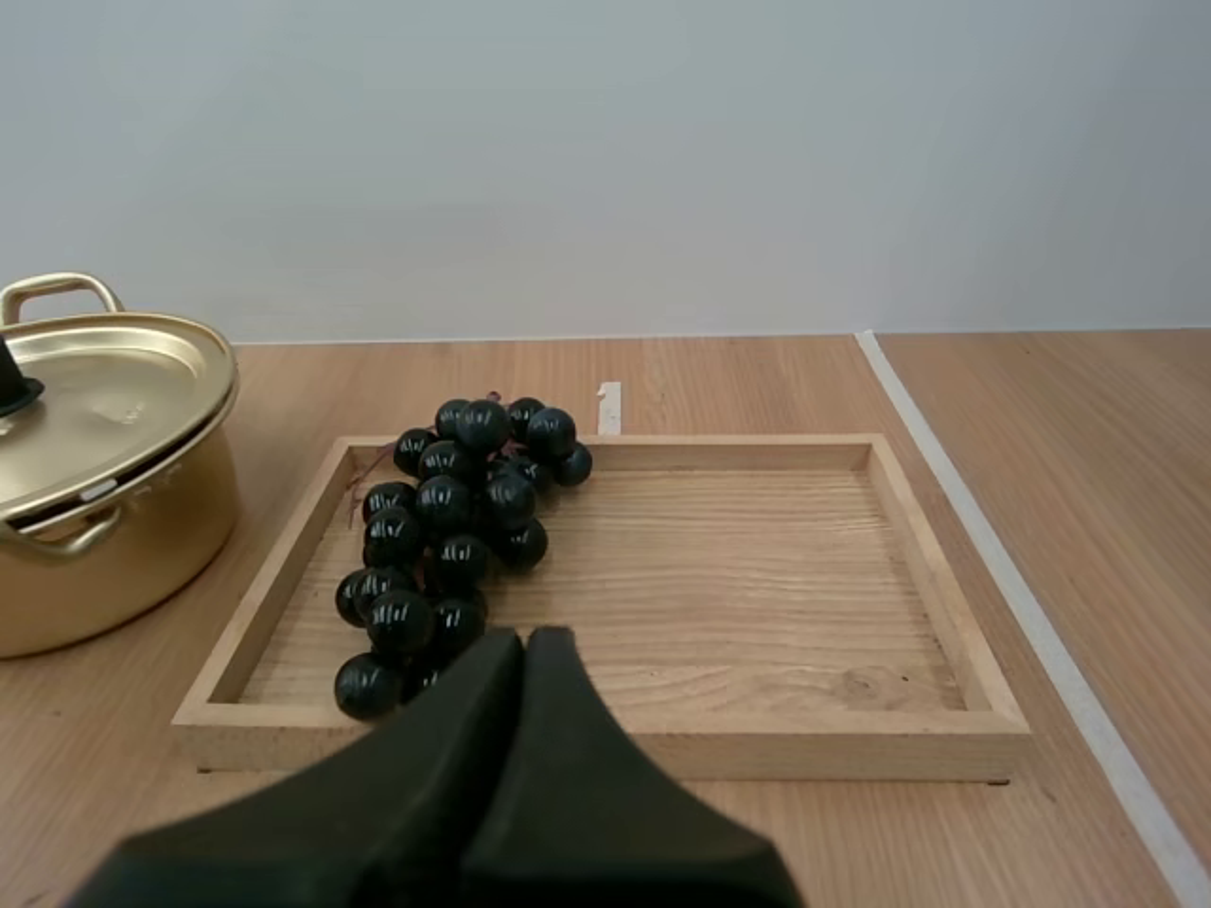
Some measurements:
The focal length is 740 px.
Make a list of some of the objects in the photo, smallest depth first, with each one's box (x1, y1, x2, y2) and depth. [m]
gold metal pot: [0, 274, 238, 658], 0.251 m
wooden tray: [174, 435, 1029, 781], 0.282 m
black grape bunch: [335, 395, 592, 721], 0.284 m

